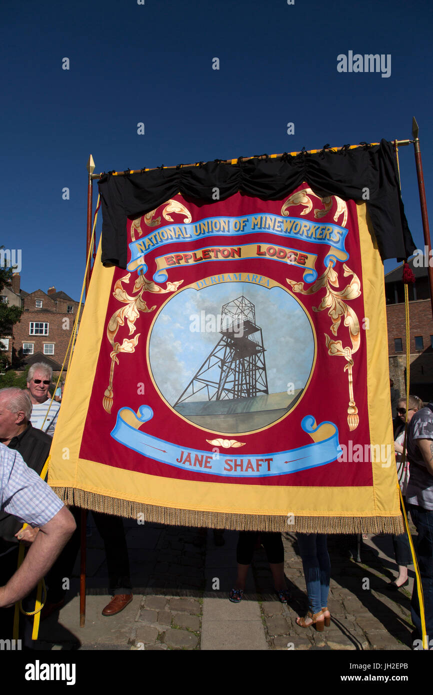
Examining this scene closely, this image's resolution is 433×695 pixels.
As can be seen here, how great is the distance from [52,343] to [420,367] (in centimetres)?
3408

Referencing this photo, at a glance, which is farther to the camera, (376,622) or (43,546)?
(376,622)

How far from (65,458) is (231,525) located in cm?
143

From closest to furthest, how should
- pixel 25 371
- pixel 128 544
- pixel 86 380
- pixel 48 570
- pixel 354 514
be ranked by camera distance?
pixel 48 570 < pixel 354 514 < pixel 86 380 < pixel 128 544 < pixel 25 371

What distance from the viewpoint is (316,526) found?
2.86 metres

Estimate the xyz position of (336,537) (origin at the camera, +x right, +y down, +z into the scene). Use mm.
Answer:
(1589, 2514, 5184)

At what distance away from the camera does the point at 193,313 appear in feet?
11.0

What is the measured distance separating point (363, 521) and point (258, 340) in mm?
1561

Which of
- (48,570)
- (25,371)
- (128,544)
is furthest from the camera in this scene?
(25,371)

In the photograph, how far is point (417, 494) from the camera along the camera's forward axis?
9.84 feet

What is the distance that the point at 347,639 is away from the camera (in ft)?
10.1

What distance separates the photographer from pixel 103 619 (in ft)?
10.9

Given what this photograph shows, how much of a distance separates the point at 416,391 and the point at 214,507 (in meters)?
29.8

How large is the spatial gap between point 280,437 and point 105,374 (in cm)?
156

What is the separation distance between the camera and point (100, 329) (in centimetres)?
346

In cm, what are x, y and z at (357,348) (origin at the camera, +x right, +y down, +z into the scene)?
(111, 1, 309)

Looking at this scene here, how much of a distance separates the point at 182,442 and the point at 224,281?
54.7 inches

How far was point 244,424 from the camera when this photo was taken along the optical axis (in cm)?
314

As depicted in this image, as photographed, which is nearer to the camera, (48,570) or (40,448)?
(48,570)

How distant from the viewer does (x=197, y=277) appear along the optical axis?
134 inches

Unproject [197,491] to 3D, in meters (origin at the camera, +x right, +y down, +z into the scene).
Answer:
(-0.15, 1.12, 3.04)

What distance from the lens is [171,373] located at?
3311mm
